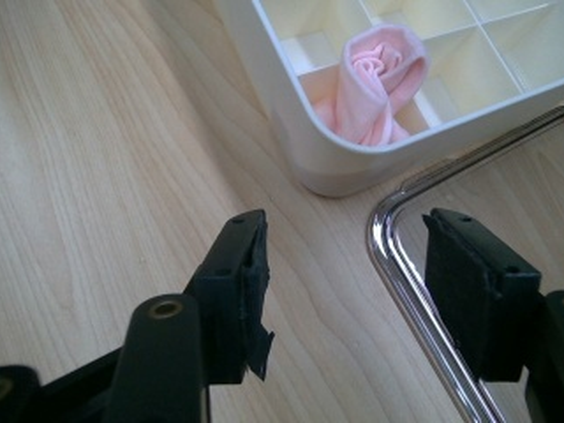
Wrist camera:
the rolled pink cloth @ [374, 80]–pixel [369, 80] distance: 3 mm
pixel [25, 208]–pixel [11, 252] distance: 23 mm
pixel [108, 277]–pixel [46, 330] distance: 35 mm
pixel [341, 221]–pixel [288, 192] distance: 34 mm
